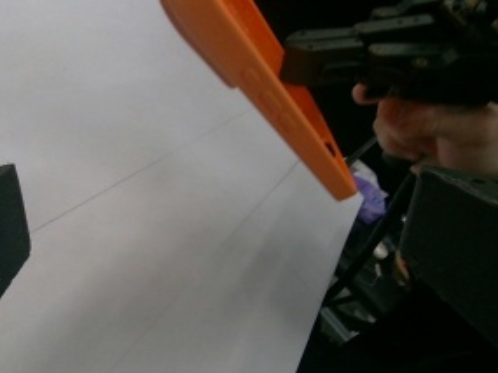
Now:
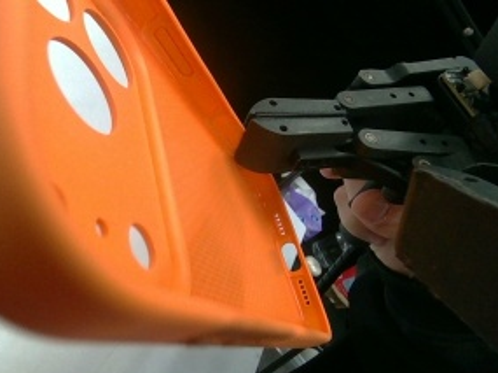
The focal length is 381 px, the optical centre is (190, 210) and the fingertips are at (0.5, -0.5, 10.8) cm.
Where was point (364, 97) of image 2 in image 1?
[376, 25]
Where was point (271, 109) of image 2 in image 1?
[303, 37]
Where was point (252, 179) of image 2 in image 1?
[295, 95]
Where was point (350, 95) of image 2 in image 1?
[365, 24]
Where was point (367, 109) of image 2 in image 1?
[379, 33]
